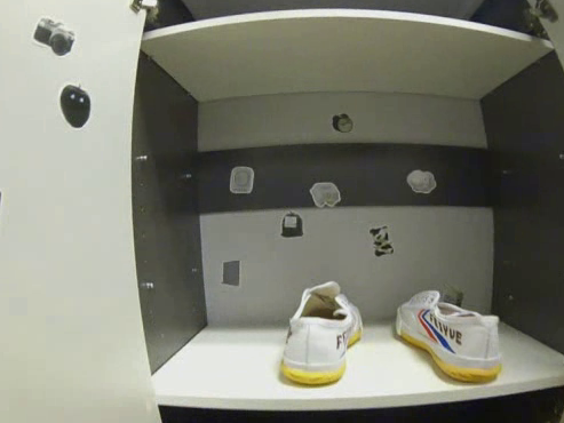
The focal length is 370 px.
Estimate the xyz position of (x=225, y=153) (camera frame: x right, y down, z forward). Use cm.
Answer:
(-9.4, -11.4, 61.4)

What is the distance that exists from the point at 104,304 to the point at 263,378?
0.615ft

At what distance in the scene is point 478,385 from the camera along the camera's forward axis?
0.274 m

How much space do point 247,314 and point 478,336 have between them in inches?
15.51

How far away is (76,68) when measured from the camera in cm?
23.8

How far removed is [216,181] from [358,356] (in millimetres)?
389

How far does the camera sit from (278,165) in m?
0.598

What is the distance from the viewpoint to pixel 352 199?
22.63 inches

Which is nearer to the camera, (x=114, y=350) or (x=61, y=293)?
(x=61, y=293)

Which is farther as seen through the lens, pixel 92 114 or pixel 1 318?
pixel 92 114

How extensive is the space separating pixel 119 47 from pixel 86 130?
12.1 centimetres

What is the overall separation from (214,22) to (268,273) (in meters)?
0.435

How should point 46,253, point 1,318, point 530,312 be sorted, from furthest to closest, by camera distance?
1. point 530,312
2. point 46,253
3. point 1,318

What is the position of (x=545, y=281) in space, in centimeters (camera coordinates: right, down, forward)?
(32.8, 7.8, 36.3)

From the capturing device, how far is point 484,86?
494 millimetres

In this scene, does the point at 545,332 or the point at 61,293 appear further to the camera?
the point at 545,332

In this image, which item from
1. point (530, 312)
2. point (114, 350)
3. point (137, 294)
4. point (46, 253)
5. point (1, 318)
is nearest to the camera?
point (1, 318)

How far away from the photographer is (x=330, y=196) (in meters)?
0.580

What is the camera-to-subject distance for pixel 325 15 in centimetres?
36.6

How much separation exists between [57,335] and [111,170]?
165 mm

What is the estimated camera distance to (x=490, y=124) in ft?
1.716

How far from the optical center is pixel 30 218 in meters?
0.192

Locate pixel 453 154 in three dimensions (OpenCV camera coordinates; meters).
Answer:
(0.277, -0.118, 0.553)
